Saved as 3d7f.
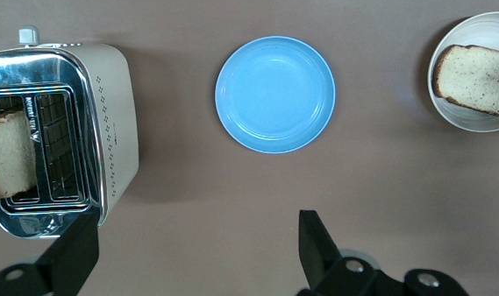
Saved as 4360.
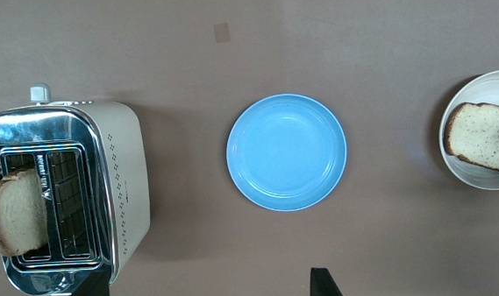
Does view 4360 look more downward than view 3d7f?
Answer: No
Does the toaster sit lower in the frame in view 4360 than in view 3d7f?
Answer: Yes
